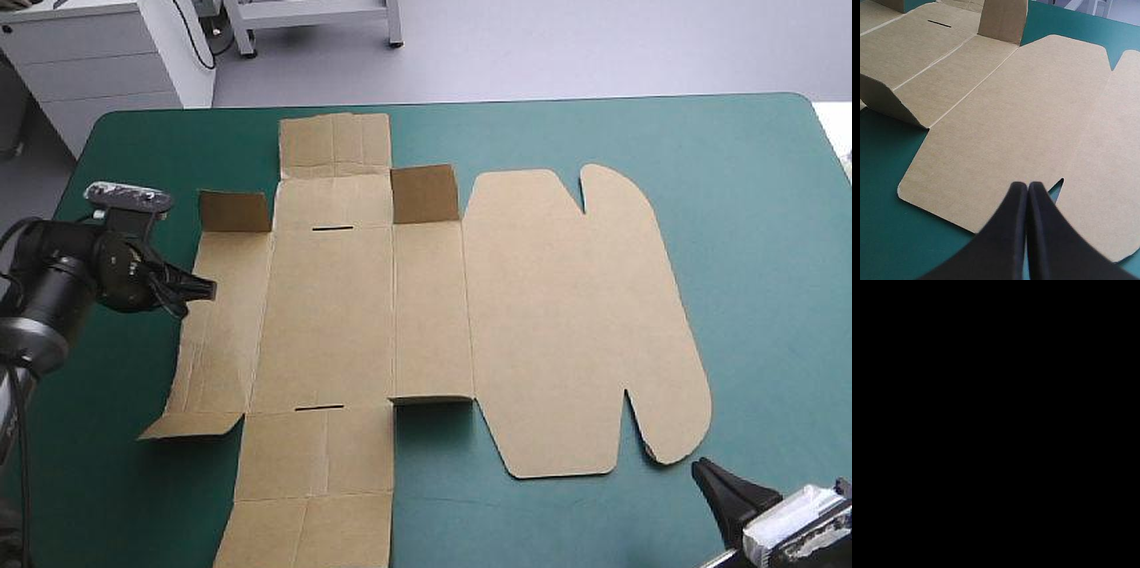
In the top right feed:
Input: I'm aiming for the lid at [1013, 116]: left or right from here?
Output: left
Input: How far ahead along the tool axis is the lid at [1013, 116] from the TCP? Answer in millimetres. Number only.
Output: 283
